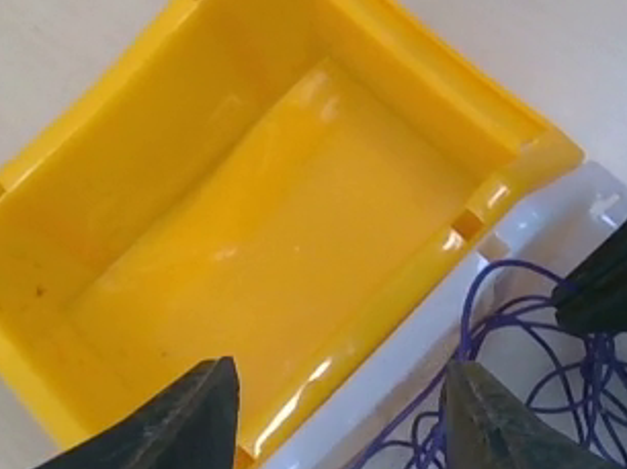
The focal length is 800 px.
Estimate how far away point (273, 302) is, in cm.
29.7
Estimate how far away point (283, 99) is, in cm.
31.3
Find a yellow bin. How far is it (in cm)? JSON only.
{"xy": [285, 162], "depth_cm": 30.8}
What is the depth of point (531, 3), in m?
0.315
